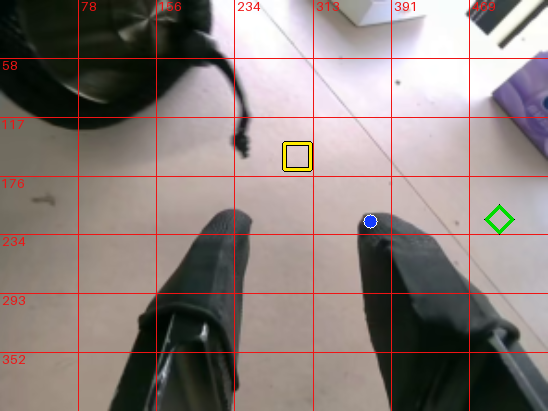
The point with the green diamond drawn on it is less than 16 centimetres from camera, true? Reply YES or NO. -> NO
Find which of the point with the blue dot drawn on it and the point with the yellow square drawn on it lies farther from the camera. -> the point with the yellow square drawn on it
